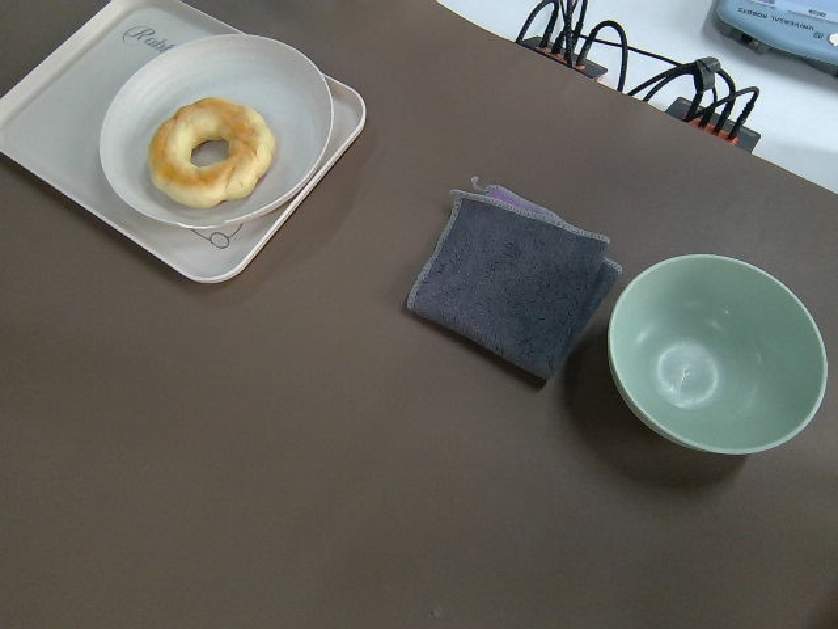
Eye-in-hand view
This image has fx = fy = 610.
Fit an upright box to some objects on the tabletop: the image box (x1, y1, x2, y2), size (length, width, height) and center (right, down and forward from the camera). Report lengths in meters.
light green bowl: [608, 254, 828, 455], [0.131, 0.125, 0.053], [0.193, 0.030, 0.412] m
dark gray cloth: [407, 186, 621, 380], [0.137, 0.125, 0.015], [0.070, -0.030, 0.465] m

